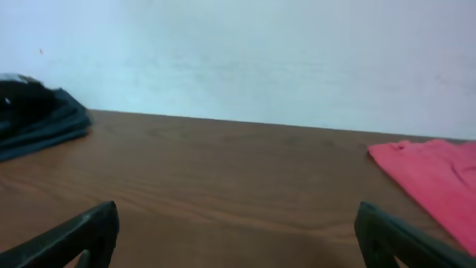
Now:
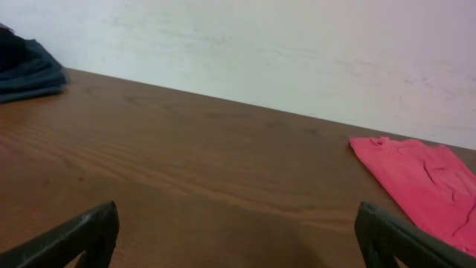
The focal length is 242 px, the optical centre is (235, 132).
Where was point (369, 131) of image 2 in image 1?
[388, 136]
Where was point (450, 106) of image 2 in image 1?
[471, 100]
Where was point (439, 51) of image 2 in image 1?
[449, 48]
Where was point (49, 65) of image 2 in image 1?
[75, 110]
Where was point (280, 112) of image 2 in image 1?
[294, 127]
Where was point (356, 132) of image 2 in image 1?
[374, 139]
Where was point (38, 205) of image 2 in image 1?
hidden
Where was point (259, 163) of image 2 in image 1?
[278, 182]
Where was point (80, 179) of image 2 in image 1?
hidden
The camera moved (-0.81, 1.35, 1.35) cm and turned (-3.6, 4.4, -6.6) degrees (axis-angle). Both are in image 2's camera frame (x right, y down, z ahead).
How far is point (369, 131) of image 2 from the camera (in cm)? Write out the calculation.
Same point in image 1: (388, 136)
Lens distortion: small
Corrected for the turn = (388, 136) rotated by (3.6, -4.4, 6.6) degrees = (362, 137)
Disparity in x = 362 − 369 = -7 px, too small to triangulate
Depth by eye ≈ 57.5 cm
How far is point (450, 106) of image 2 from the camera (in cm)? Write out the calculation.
Same point in image 1: (471, 100)
Lens distortion: small
Corrected for the turn = (471, 100) rotated by (3.6, -4.4, 6.6) degrees = (441, 112)
Disparity in x = 441 − 450 = -9 px, too small to triangulate
Depth by eye ≈ 52.6 cm
